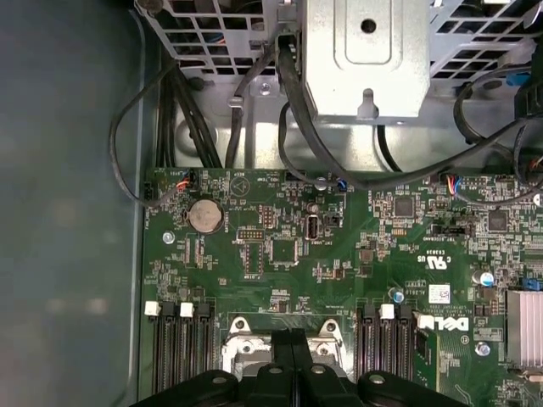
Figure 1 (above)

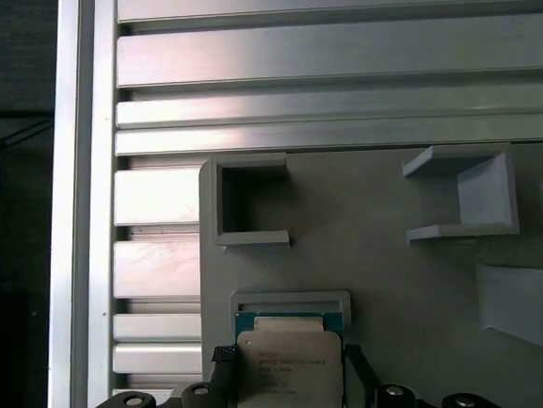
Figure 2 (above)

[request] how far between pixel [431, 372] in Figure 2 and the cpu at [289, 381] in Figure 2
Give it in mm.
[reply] 82
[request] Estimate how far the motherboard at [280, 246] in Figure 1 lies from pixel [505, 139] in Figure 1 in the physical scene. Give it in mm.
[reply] 153
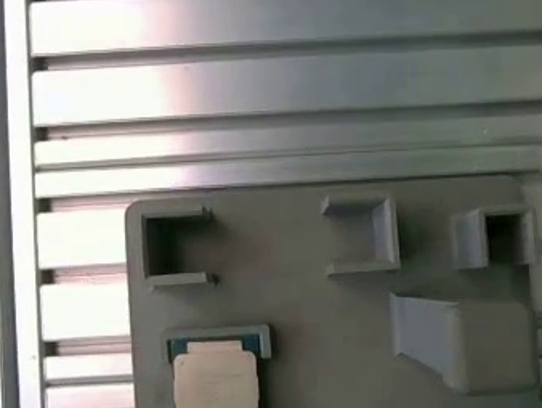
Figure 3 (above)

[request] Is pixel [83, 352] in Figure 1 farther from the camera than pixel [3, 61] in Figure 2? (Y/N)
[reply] N.
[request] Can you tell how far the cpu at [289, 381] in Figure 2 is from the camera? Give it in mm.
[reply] 146
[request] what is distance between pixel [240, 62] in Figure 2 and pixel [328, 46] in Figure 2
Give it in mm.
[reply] 51
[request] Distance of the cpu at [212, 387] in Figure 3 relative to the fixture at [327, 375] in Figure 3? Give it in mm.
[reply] 63
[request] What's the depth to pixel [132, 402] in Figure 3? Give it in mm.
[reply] 343
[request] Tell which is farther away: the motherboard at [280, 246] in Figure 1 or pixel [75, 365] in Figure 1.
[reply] motherboard at [280, 246] in Figure 1
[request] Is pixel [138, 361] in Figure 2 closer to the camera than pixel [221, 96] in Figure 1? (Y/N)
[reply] Y.
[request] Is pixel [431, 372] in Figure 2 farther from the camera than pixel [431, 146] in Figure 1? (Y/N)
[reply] N.
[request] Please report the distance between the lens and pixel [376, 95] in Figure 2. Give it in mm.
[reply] 208
